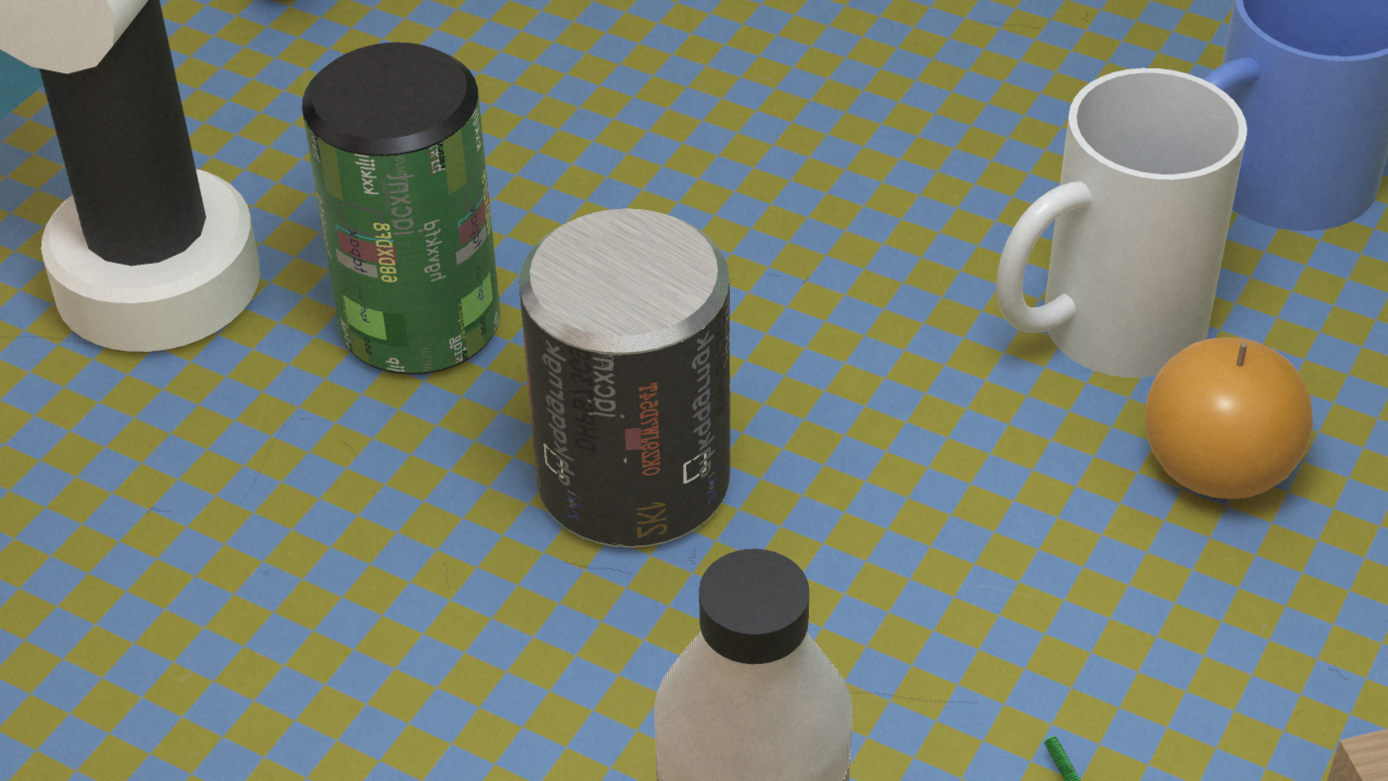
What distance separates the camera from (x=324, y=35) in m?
1.103

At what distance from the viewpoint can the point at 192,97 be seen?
1.071 meters

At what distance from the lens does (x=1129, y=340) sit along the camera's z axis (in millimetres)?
922

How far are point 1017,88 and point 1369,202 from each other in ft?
0.544

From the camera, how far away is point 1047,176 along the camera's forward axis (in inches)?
40.31

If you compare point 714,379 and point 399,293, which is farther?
point 399,293

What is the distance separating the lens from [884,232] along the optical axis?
1.000 meters

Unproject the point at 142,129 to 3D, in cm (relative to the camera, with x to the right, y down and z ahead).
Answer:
(-21.1, -10.0, 89.6)

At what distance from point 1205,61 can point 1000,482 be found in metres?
0.285

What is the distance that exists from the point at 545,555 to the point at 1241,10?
1.189 feet

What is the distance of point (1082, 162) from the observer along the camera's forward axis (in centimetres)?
88.1

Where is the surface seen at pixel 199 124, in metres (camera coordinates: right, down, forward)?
(-0.223, -0.120, 1.058)

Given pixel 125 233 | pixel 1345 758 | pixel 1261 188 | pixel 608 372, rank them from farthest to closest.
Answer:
pixel 1261 188, pixel 125 233, pixel 608 372, pixel 1345 758

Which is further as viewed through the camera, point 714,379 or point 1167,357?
point 1167,357

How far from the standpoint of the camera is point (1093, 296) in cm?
91.5

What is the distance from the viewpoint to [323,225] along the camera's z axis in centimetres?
90.7

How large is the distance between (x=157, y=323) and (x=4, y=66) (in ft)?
4.998

